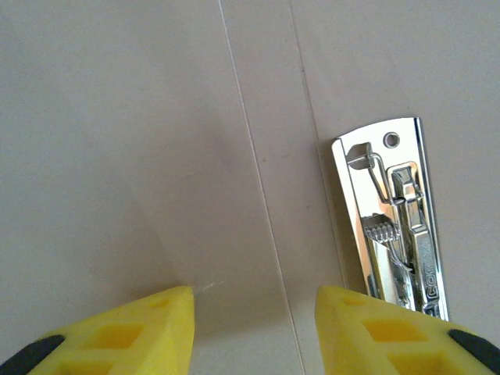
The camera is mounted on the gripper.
1. Looking through the gripper camera, what's the vertical distance between the gripper's aim line and the clip at (395, 219)? In cm, please.
up by 1.8
2. find the forward offset of the clip at (395, 219) from the fingertips along the gripper's pointing direction
In cm, please.
1.9
3. Does the clip at (395, 219) lie left or right of the jaws?
right
